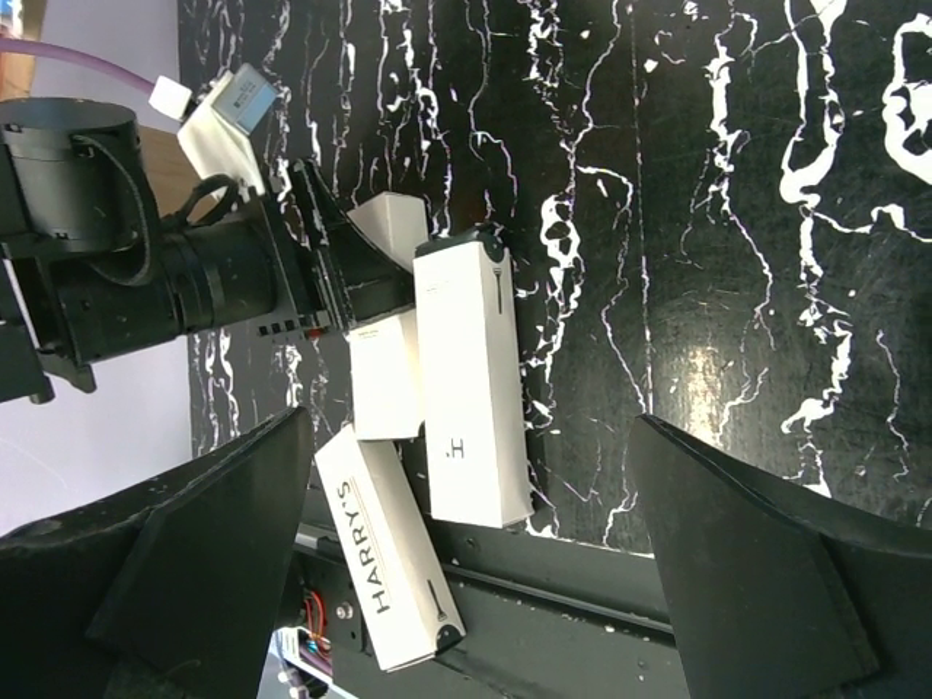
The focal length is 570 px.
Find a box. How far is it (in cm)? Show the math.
Pixel: (402, 590)
Edge pixels: (345, 428), (426, 659)
Size in pixels = sqrt((426 - 345)^2 + (659 - 428)^2) = 245 px
True size: about 16.5 cm
Depth = focal length * true size / size in pixels = 570 * 16.5 / 245 = 38.4 cm
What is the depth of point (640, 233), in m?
0.299
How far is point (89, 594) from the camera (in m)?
0.066
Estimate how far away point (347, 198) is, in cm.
47.0
